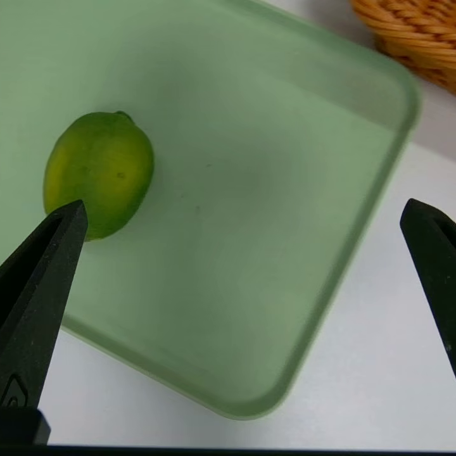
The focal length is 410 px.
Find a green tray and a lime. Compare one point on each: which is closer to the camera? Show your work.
Green tray: pixel (272, 108), depth ~ 29.9 cm
Lime: pixel (101, 159), depth ~ 23.5 cm
Depths: 23.5 < 29.9
Answer: lime
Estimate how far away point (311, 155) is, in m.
0.29
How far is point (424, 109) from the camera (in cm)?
29.7
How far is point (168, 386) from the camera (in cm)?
27.8
